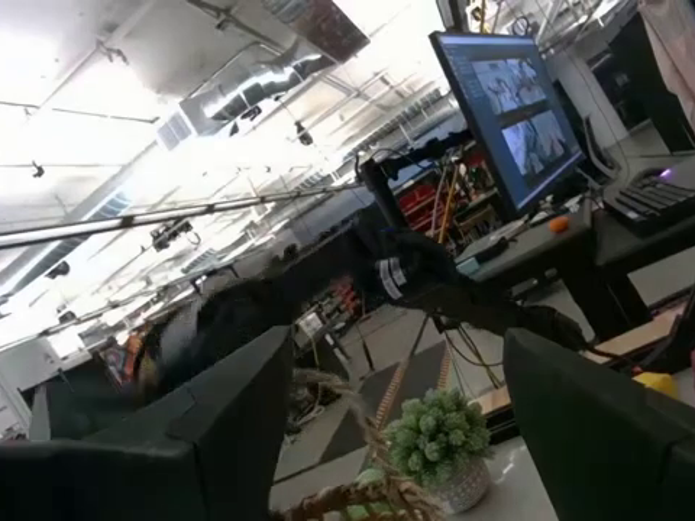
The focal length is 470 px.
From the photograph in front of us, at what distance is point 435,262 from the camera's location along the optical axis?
474 mm

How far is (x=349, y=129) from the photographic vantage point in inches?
200.56

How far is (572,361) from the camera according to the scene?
0.084 m

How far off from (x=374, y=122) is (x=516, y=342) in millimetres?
5214

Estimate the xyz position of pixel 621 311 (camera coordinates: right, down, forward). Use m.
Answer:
(0.605, 0.113, 1.014)

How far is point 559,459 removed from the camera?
0.081m

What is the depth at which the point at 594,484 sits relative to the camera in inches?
2.82

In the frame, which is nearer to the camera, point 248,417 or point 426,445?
point 248,417

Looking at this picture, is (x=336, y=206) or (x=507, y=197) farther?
(x=336, y=206)

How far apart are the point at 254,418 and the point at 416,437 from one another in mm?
562

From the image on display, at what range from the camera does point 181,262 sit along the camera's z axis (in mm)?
5297

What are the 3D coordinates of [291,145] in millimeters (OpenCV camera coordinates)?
(-605, -1254, 5142)

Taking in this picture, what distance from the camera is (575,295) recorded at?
1038mm

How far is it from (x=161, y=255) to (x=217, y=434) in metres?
5.569

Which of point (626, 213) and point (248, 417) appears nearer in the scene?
point (248, 417)

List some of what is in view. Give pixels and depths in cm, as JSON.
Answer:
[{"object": "table", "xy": [510, 486], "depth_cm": 58.6}]

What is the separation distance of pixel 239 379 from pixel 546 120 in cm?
136.8

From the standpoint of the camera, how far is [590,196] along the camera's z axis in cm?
125.5
